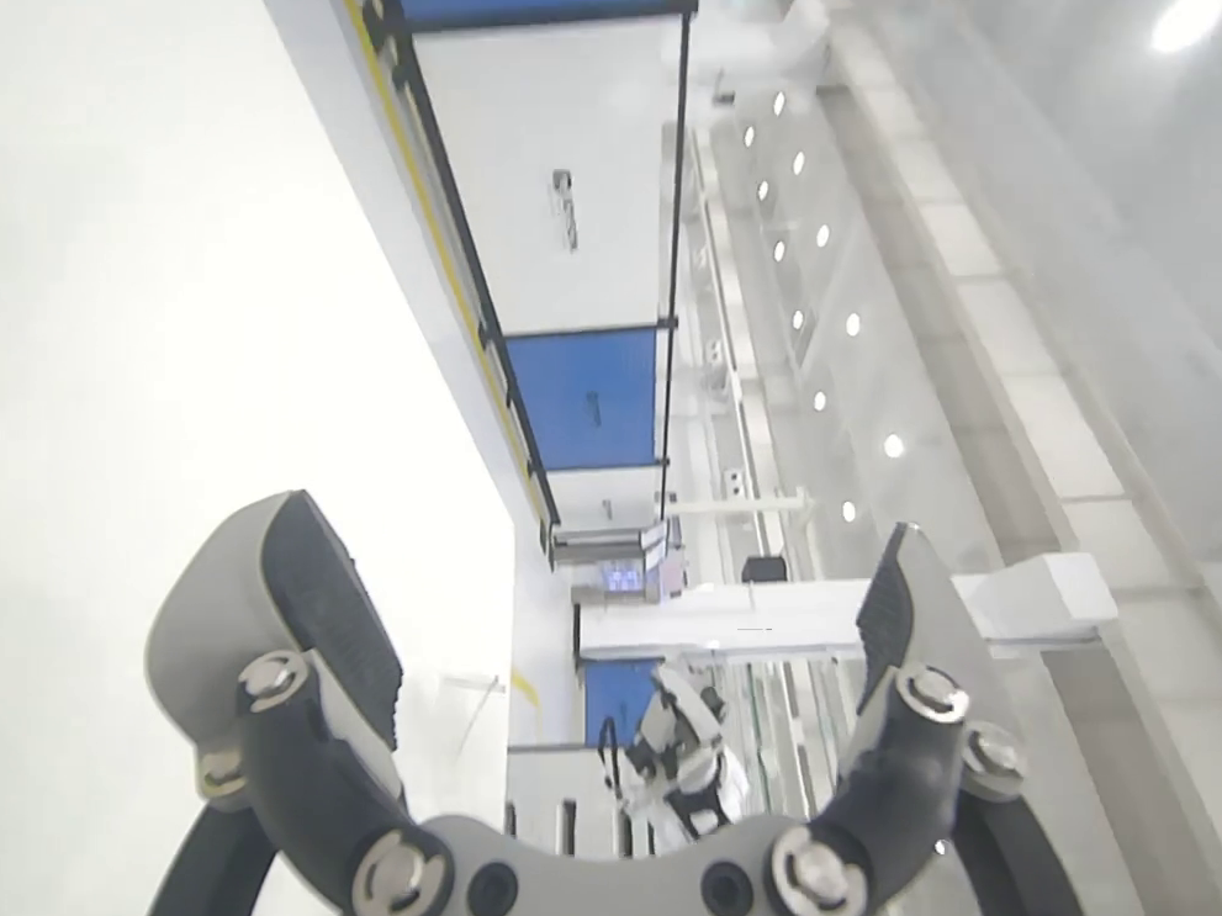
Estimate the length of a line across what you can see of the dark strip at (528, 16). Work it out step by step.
Actual size ≈ 81.8 cm
Edge pixels: (386, 28), (699, 3)
Size in pixels = √((699 - 386)² + (28 - 3)²) = 314 px
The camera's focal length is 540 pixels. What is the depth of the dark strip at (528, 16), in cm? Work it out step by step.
Depth = focal length × actual size / size in pixels = 540 × 81.8 / 314 = 140.7 cm
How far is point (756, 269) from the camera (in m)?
5.645
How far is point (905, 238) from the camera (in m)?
4.147
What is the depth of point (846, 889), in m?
0.056
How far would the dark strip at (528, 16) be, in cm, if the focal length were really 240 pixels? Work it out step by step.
Depth = focal length × actual size / size in pixels = 240 × 81.8 / 314 = 62.5 cm
